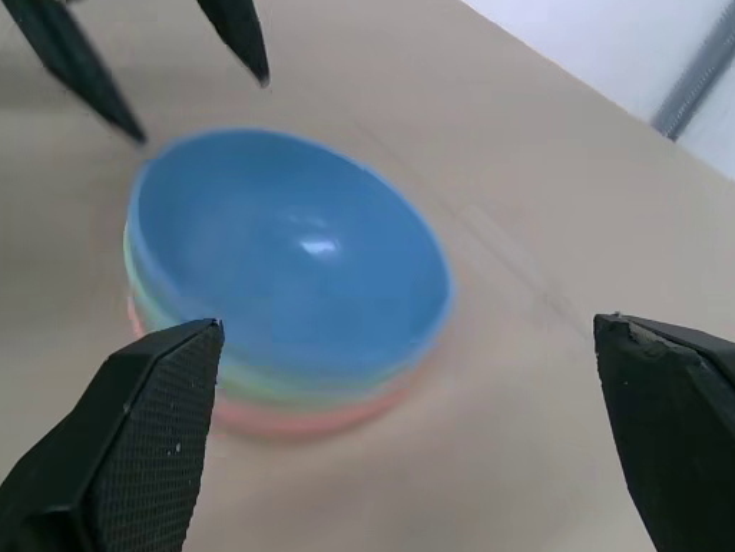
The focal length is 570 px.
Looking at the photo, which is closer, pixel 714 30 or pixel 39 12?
pixel 39 12

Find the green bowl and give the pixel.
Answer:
(241,374)

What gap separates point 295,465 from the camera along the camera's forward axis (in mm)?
255

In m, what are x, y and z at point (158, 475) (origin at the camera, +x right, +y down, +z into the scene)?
(-0.027, 0.025, 0.071)

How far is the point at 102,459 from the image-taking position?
6.0 cm

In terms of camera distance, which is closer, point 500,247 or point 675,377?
point 675,377

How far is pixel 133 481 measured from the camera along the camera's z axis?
0.212 ft

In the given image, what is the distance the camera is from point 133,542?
64 millimetres

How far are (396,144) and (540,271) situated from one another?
16.7cm

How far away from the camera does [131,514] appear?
0.064 metres

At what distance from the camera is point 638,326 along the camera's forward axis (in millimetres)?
90

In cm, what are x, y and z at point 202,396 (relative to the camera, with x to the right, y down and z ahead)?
(-2.7, 2.0, 9.2)

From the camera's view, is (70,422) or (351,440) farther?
(351,440)

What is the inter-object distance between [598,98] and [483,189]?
19.11 inches

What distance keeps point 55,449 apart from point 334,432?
0.717 ft

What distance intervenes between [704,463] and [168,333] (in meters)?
0.079

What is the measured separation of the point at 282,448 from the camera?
25.8cm

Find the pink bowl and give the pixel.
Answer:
(280,419)

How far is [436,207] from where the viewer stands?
0.445 m
